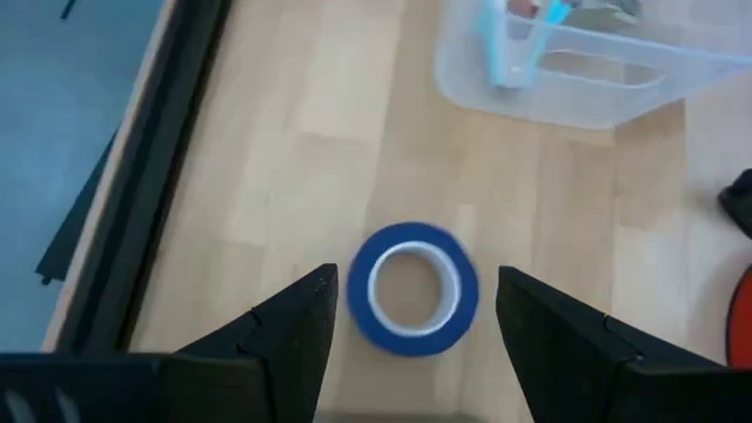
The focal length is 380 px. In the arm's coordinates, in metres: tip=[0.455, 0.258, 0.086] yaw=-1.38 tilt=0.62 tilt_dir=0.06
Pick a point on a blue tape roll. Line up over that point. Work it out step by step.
Blue tape roll: pixel (411, 288)
Spot straight below the gripper: (385, 296)
Gap right in the image ≈ 0.013 m
Gap up in the image ≈ 0.005 m
Image right, in the arm's axes = (cos(yaw), sin(yaw)) = (cos(-1.38), sin(-1.38)) = (0.190, -0.982)
Image up, in the arm's axes = (-sin(yaw), cos(yaw)) = (0.982, 0.190)
Move = gap right × image right + gap up × image up = 0.013 × (0.190, -0.982) + 0.005 × (0.982, 0.190) = (0.007, -0.012) m
New position = tip + move = (0.455, 0.258) + (0.007, -0.012) = (0.462, 0.246) m
Distance to move = √(0.007² + (-0.012)²) = 0.014 m
Lined up to begin with (within 0.02 m)? 0.014 < 0.02, so yes
